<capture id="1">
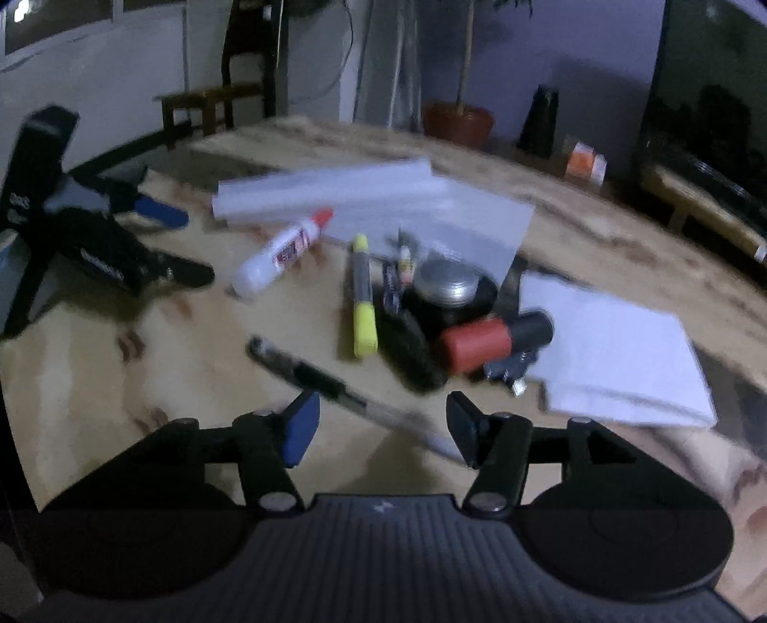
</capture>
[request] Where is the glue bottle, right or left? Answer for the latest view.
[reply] Left
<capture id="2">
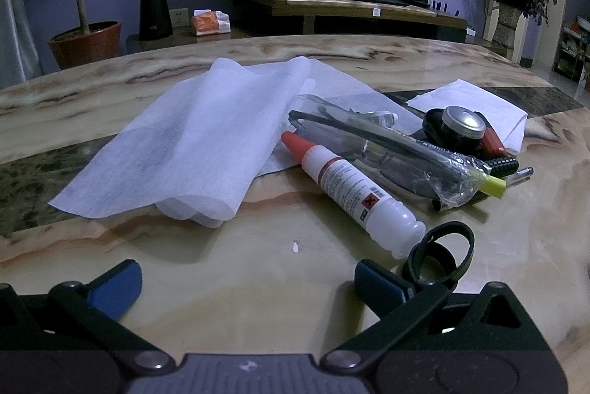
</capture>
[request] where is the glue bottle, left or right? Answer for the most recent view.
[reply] Right
